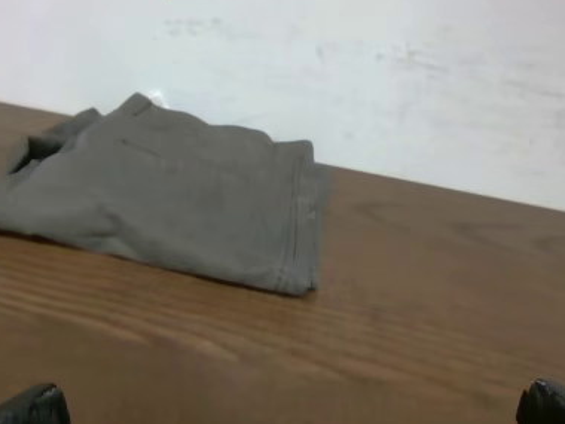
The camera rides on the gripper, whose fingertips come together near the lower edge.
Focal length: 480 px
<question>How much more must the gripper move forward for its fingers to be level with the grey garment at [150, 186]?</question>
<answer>33.0 centimetres</answer>
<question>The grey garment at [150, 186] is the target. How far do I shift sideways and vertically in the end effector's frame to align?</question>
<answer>left 12.7 centimetres, down 7.4 centimetres</answer>
